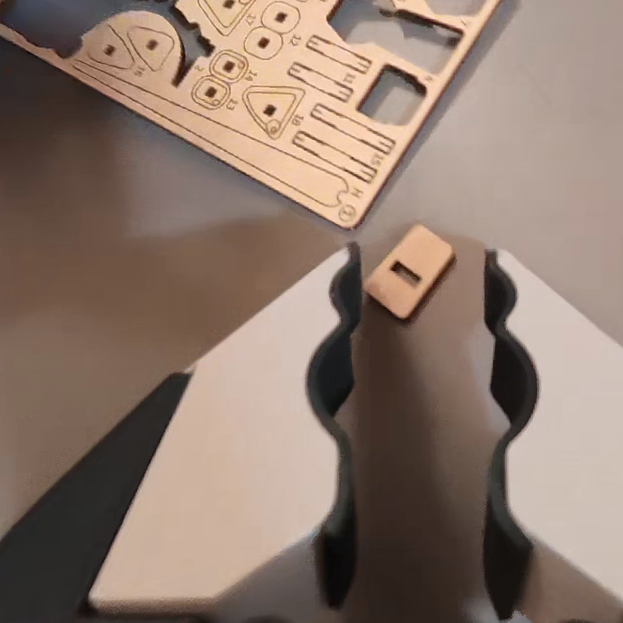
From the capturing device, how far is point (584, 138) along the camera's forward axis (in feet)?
0.492

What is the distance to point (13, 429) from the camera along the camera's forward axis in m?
0.193

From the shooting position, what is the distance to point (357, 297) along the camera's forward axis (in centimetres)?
12.7

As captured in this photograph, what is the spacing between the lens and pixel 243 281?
17.8cm

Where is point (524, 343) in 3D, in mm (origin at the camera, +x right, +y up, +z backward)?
(36, -5, -95)

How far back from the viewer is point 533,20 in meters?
0.165

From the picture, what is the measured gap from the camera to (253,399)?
0.092m

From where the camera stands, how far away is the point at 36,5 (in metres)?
0.243

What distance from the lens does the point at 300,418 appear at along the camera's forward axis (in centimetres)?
8.7

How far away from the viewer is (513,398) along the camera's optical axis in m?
0.103
